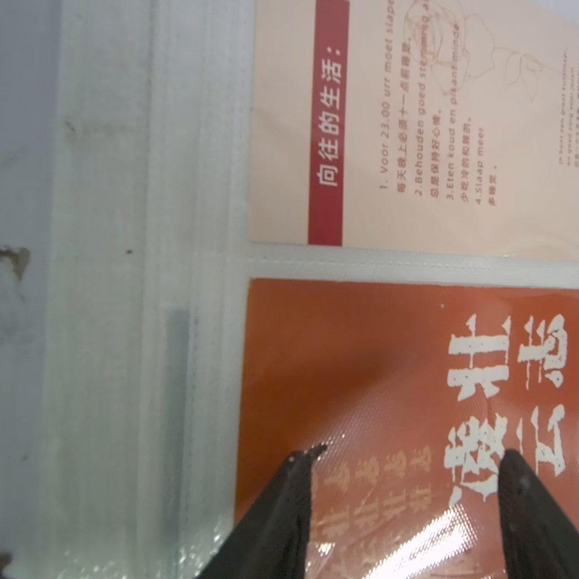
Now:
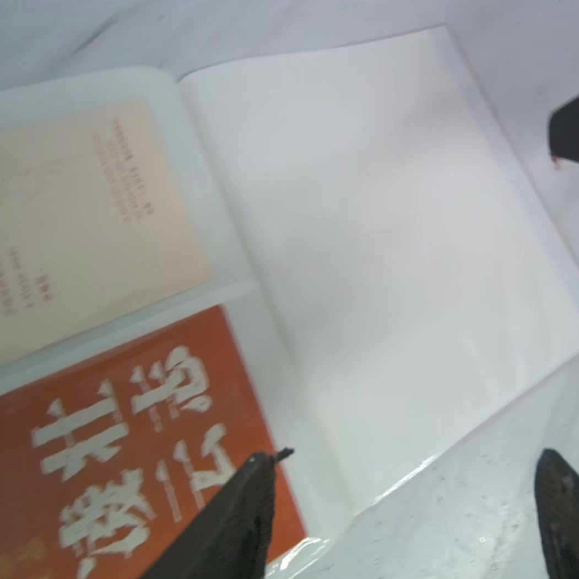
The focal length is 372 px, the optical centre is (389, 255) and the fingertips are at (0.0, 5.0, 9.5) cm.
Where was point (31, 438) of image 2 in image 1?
[449, 343]
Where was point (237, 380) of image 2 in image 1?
out of view
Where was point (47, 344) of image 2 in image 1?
[481, 252]
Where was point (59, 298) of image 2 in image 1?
[498, 209]
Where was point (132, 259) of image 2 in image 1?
[555, 205]
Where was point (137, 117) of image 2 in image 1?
out of view
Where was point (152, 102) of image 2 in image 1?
out of view
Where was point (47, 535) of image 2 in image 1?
[436, 449]
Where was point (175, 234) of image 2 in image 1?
out of view
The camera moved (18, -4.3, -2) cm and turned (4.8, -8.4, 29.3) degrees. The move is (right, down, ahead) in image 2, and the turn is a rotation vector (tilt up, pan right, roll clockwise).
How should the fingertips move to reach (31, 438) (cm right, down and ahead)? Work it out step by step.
In image 1: (449, 343)
Lens distortion: small
With the camera's turn undone = (449, 343) rotated by (-4.8, 8.4, -29.3) degrees = (553, 322)
Disparity in x = 553 - 31 = 522 px
Pixels from centre = 553 - 389 = 164 px
Depth = (focal length × move right - pixels from centre × move ahead) / disparity = (372 × 18 - 164 × (-2)) / 522 = (6696 - (-328)) / 522 = 7024 / 522 = 13.5 cm
Right of the camera ≈ -13.1 cm
Down from the camera ≈ 6.2 cm
From the fingertips = (right, down, depth) - fingertips = (-13.1, 6.2, 13.5) - (0.0, 5.0, 9.5) = (-13.1, 1.2, 4.0) cm
Is that point where the fingertips would close? no
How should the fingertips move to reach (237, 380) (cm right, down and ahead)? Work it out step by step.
In image 1: out of view, so can't triangulate
Depth ≈ 15.9 cm
Right of the camera ≈ -6.5 cm
Down from the camera ≈ 5.0 cm
From the fingertips = (right, down, depth) - fingertips = (-6.5, 5.0, 15.9) - (0.0, 5.0, 9.5) = (-6.5, 0.0, 6.4) cm
Is that point where the fingertips would close? no
